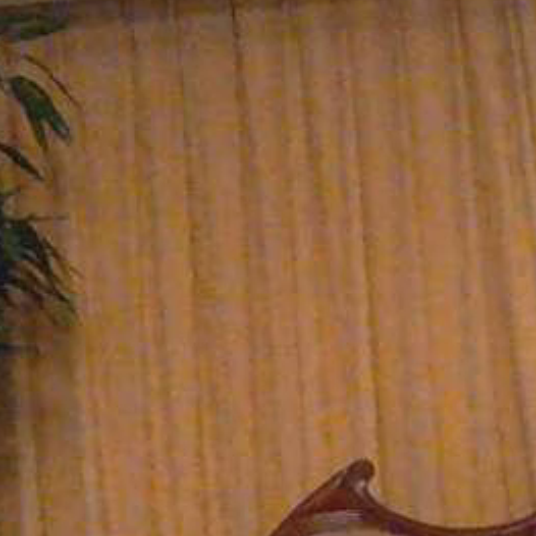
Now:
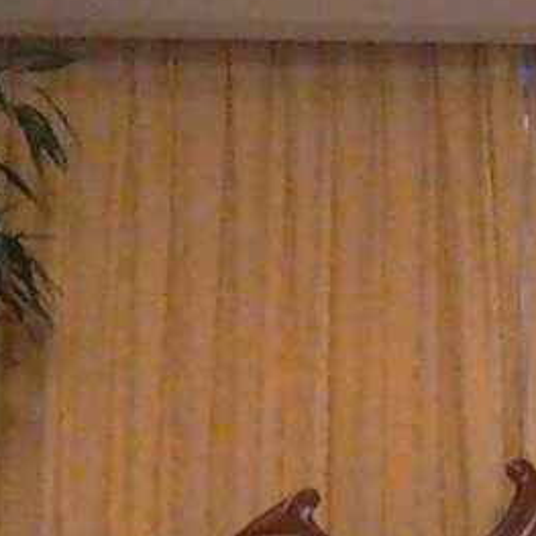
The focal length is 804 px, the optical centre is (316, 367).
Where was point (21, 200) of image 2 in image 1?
[28, 181]
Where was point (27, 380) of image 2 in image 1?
[57, 370]
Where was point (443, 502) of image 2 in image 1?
[503, 459]
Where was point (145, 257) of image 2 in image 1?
[165, 229]
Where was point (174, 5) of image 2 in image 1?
out of view
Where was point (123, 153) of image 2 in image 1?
[131, 120]
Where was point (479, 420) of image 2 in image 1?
out of view
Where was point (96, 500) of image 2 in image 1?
[140, 487]
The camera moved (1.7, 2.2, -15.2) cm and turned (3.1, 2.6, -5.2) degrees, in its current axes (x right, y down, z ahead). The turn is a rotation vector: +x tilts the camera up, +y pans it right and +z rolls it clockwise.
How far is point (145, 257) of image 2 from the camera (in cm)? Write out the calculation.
In image 1: (165, 229)
Lens distortion: small
With the camera's turn undone = (165, 229) rotated by (-3.1, -2.6, 5.2) degrees = (140, 258)
Disparity in x = 140 - 145 = -5 px, too small to triangulate
Depth by eye ≈ 263.9 cm
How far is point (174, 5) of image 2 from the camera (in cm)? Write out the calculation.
In image 1: out of view, so can't triangulate
Depth by eye ≈ 236.7 cm
